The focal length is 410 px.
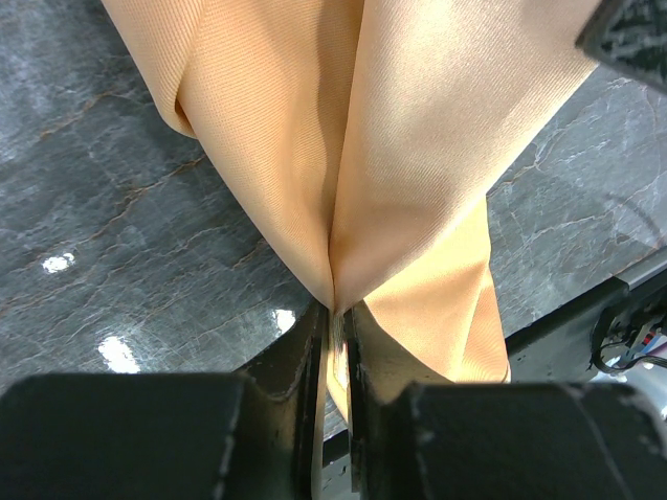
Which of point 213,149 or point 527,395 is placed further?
point 213,149

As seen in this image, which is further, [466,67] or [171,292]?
[171,292]

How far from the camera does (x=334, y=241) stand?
124 mm

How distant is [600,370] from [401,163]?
13.96 inches

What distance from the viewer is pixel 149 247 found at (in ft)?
0.362

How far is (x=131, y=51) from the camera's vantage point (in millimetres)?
84

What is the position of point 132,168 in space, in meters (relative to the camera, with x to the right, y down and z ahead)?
(-0.048, -0.019, 0.099)

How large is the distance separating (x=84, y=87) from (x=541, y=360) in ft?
1.013

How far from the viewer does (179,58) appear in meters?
0.083

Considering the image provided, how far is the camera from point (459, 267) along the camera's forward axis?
0.528 feet

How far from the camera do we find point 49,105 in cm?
8.5

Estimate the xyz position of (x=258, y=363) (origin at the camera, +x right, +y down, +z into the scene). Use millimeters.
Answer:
(-16, 23, 85)

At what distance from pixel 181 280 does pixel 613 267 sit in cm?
28.0

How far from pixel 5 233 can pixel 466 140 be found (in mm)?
109

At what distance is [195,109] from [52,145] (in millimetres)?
31

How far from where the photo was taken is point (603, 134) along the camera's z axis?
189 mm

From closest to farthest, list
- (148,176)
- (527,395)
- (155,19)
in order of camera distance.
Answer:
(527,395), (155,19), (148,176)

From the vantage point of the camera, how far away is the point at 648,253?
295mm

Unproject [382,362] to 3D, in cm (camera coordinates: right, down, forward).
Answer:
(1.0, 2.4, 8.6)

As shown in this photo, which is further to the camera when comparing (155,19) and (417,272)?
(417,272)

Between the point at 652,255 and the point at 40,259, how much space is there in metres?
0.371

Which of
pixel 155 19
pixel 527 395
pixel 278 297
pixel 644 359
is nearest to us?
pixel 527 395

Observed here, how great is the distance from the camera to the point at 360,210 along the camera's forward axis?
11.7cm
